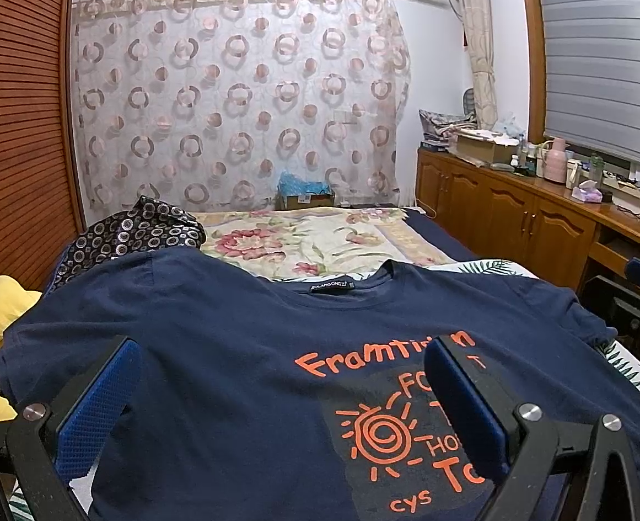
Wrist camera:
Query: For this image, determine the depth of pixel (159, 73). I need it in meters. Tell me briefly.
Result: Looks like 1.67m.
Query: What is the distance between pixel (194, 139) and pixel (378, 264), measured point to point in meters? Tell me briefly.
Result: Approximately 1.44m.
Query: Distance, pixel (313, 89) to pixel (159, 73) in meters? Tell me briefly.
Result: Close to 0.98m.
